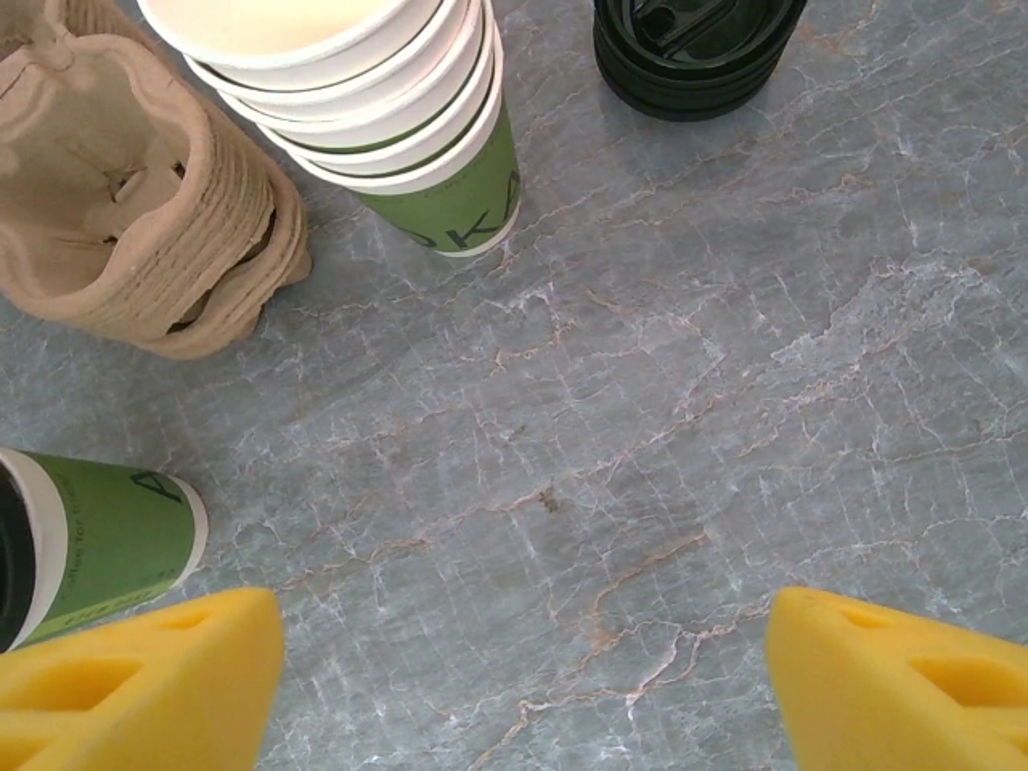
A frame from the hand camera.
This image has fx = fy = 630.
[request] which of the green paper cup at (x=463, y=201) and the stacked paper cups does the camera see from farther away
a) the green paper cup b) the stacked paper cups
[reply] a)
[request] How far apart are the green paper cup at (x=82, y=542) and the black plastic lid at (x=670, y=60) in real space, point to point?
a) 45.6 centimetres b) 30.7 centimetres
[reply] b)
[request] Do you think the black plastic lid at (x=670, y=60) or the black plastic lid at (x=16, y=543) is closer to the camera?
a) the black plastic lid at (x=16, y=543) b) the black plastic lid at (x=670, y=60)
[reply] a)
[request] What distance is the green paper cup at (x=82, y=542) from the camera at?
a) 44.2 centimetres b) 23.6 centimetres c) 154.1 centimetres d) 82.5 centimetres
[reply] b)
